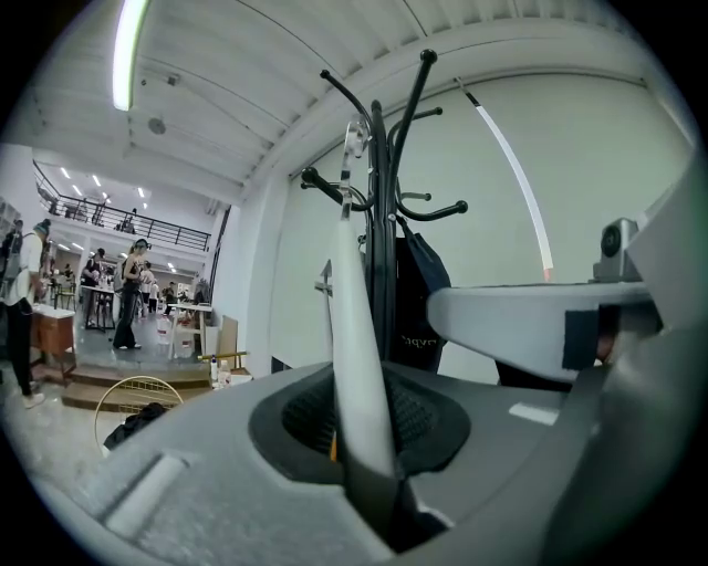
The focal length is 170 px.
(1) Give the depth of the spot at pixel column 284, row 342 relative to the camera.
Solution: 119.4 centimeters
(2) what depth is the spot at pixel column 285, row 291 at
Solution: 129.1 centimeters
(3) Range to the spot at pixel column 493, row 318?
Solution: 5.2 centimeters
(4) Which object, the spot at pixel column 451, row 359 or the spot at pixel column 422, row 161, has more distance to the camera?
Solution: the spot at pixel column 422, row 161
(5) Has the spot at pixel column 262, row 242 got more than 100 centimeters of space between it and the camera?
Solution: yes
